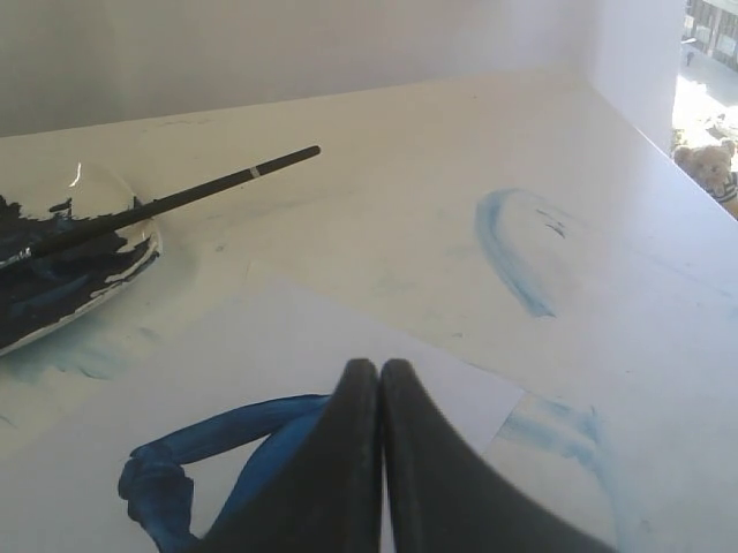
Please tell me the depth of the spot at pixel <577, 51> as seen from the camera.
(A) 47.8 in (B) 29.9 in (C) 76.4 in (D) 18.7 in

(B) 29.9 in

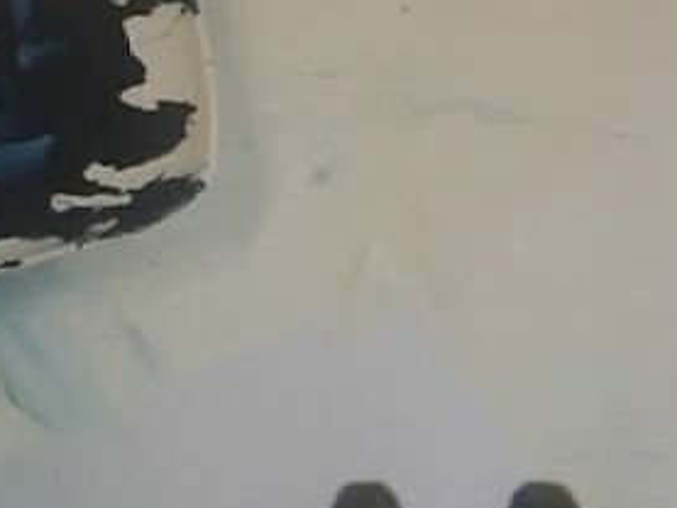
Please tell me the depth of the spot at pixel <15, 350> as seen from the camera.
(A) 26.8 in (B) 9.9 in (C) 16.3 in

(C) 16.3 in

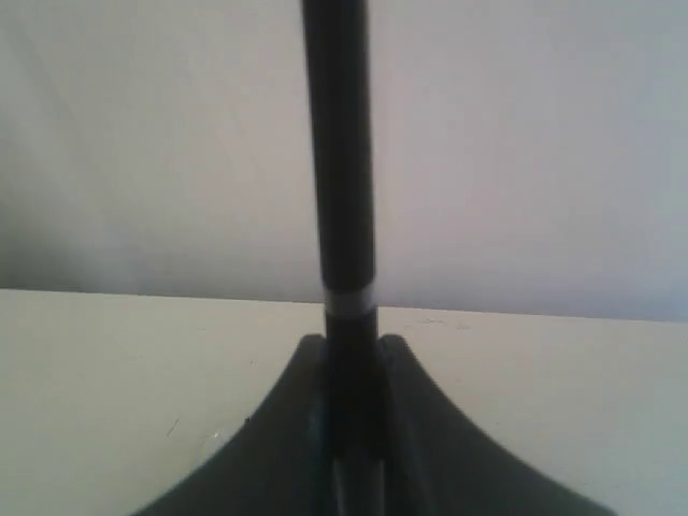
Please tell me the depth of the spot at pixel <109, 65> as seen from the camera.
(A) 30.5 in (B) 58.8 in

(A) 30.5 in

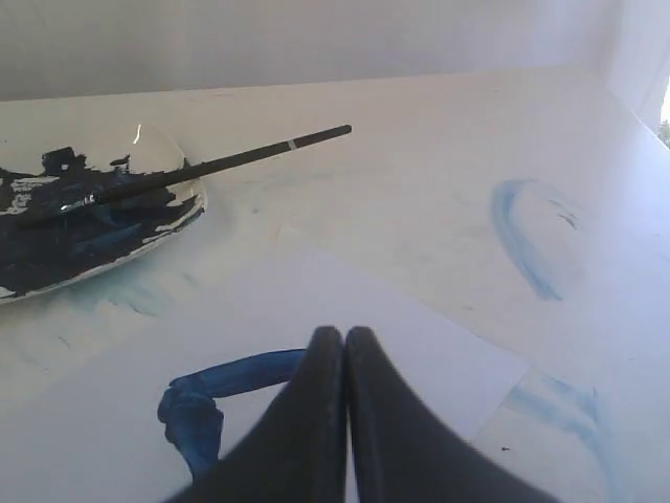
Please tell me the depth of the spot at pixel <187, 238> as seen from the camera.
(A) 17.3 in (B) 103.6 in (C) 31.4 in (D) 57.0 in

(A) 17.3 in

